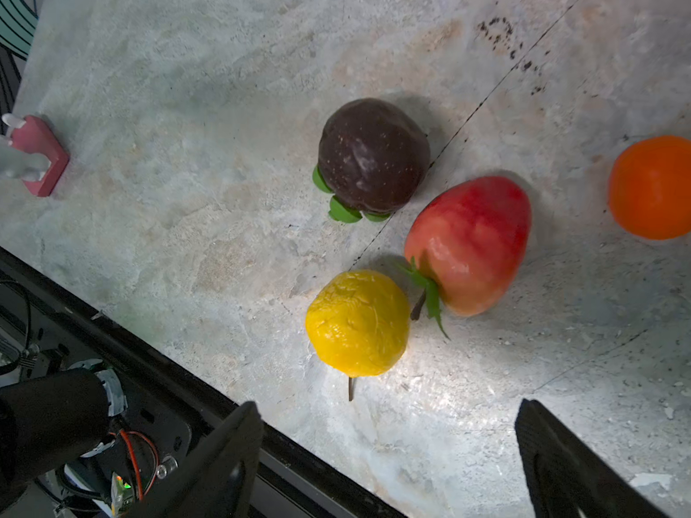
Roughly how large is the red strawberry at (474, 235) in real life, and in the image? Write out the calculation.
Real size ≈ 5.1 cm
Endpoints: (440, 195), (512, 280)
Size in pixels = √((512 − 440)² + (280 − 195)²) = 111 px
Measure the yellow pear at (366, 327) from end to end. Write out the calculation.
Real size ≈ 5.3 cm
Endpoints: (320, 292), (402, 355)
Size in pixels = √((402 − 320)² + (355 − 292)²) = 103 px
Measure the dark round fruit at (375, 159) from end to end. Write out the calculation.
Real size ≈ 5.5 cm
Endpoints: (331, 115), (412, 195)
Size in pixels = √((412 − 331)² + (195 − 115)²) = 114 px
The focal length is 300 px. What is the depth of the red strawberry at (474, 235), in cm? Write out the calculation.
Distance from the camera = focal length × real size / size in pixels = 300 × 5.1 / 111 = 13.8 cm
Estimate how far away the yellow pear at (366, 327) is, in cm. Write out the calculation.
Distance from the camera = focal length × real size / size in pixels = 300 × 5.3 / 103 = 15.4 cm
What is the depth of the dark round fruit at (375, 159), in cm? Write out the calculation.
Distance from the camera = focal length × real size / size in pixels = 300 × 5.5 / 114 = 14.5 cm
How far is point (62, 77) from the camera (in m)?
0.304
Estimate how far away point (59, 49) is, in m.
0.308
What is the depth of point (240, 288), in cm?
23.0
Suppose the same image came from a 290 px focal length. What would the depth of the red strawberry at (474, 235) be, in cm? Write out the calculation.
Distance from the camera = focal length × real size / size in pixels = 290 × 5.1 / 111 = 13.3 cm
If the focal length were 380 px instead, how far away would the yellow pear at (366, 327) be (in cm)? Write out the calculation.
Distance from the camera = focal length × real size / size in pixels = 380 × 5.3 / 103 = 19.6 cm
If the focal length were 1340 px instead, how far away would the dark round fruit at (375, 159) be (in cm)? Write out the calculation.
Distance from the camera = focal length × real size / size in pixels = 1340 × 5.5 / 114 = 64.6 cm
